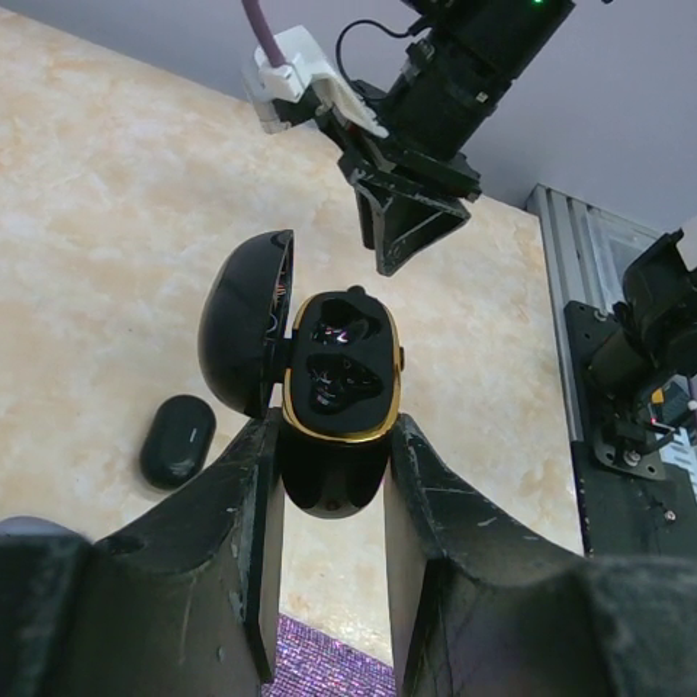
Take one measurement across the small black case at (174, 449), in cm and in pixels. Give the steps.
True size: about 6.2 cm
Endpoints: (160, 487), (195, 397)
Apparent size = sqrt((195 - 160)^2 + (487 - 397)^2) = 97 px
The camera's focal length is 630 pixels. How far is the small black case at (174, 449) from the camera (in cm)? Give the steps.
Distance = focal length * true size / apparent size = 630 * 6.2 / 97 = 40.3 cm
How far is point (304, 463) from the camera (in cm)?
11.7
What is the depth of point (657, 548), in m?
0.482
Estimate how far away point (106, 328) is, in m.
0.449
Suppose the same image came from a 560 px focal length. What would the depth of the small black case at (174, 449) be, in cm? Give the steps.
Distance = focal length * true size / apparent size = 560 * 6.2 / 97 = 35.8 cm
